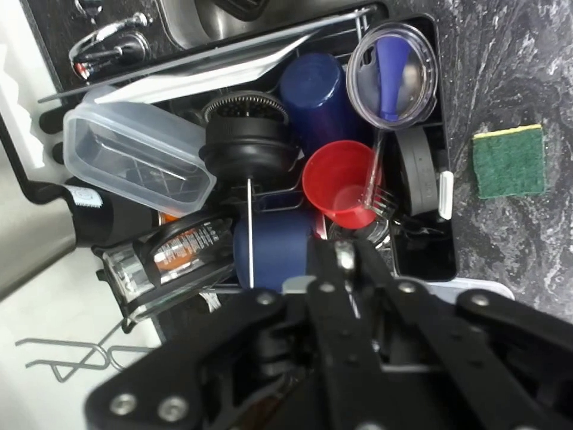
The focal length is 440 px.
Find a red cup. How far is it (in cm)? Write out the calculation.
Pixel: (336, 169)
Endpoints: (336, 141), (340, 225)
Span in the image = sqrt((340 - 336)^2 + (225 - 141)^2) = 84 px
Real span ≈ 8.6 cm
Distance = focal length * real span / span in the image = 440 * 8.6 / 84 = 45.0 cm
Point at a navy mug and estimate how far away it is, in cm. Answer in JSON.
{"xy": [283, 229], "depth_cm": 47.9}
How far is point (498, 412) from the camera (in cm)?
7.3
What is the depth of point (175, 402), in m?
0.09
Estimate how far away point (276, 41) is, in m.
0.43
